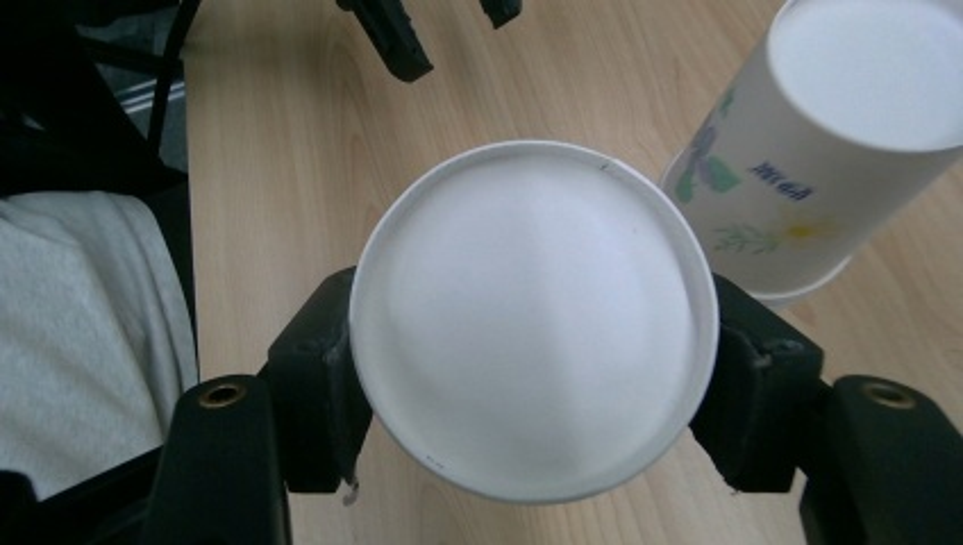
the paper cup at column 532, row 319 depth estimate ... 8.0 cm
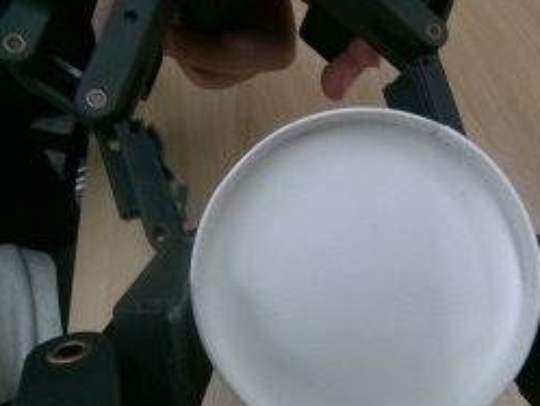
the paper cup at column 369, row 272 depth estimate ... 7.8 cm
